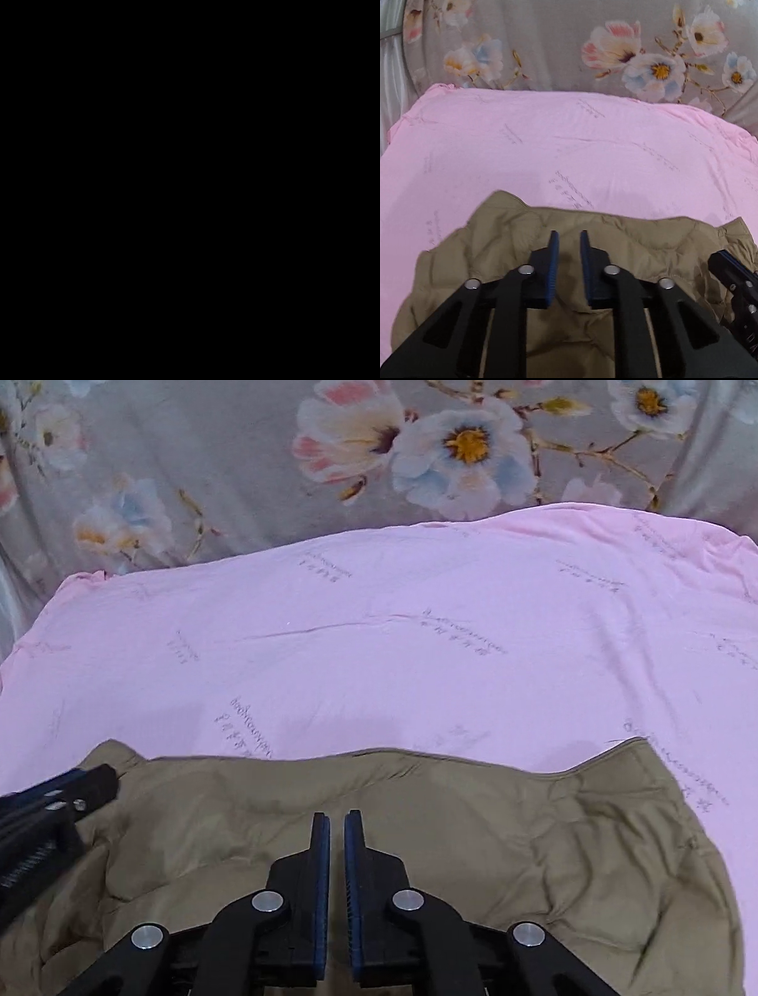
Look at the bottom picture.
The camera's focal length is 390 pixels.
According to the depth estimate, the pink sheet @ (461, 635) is 364 millimetres from the camera.
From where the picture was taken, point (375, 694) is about 323 millimetres away.
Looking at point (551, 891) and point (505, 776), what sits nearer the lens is point (551, 891).
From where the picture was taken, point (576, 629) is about 342 millimetres away.
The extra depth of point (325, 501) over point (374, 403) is 133 millimetres.
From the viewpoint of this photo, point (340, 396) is 421 millimetres away.
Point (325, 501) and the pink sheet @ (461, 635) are 354 millimetres apart.
